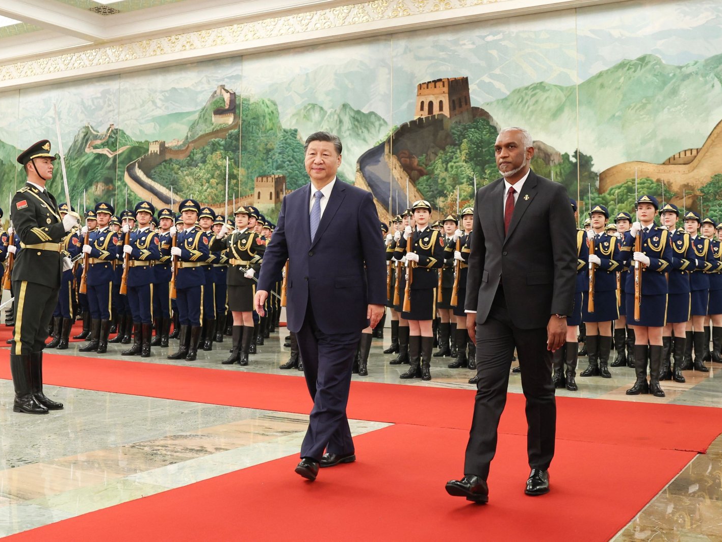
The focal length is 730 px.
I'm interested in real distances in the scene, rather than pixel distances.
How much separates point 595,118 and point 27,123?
14.8 meters

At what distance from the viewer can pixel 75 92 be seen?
61.9 feet

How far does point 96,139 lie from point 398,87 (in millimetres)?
8438

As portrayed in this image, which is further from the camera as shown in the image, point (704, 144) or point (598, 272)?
point (704, 144)

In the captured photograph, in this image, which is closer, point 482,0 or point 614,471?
point 614,471

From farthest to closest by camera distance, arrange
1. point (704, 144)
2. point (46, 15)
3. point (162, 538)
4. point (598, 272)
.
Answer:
1. point (46, 15)
2. point (704, 144)
3. point (598, 272)
4. point (162, 538)

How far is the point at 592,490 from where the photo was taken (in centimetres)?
342

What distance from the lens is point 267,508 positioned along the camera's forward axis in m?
3.05

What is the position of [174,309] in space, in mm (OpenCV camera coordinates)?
(-2932, 597, 11403)

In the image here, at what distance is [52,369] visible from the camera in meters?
7.71

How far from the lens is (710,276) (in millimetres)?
9398

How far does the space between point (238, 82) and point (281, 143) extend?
1893mm

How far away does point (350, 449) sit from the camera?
3880mm

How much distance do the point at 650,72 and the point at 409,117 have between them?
179 inches

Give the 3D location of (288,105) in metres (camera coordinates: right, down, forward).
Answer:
(-1.62, -3.67, 16.19)

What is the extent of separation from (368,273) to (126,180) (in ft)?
51.7

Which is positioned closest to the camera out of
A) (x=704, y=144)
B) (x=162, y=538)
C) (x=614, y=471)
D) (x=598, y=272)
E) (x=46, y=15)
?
(x=162, y=538)

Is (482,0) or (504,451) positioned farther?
(482,0)

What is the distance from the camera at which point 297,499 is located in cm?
318

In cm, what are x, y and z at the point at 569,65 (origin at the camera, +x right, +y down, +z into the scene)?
(383, -377, 1348)

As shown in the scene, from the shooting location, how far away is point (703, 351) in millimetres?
8536

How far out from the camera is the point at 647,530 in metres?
2.88

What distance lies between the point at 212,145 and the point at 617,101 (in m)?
9.01
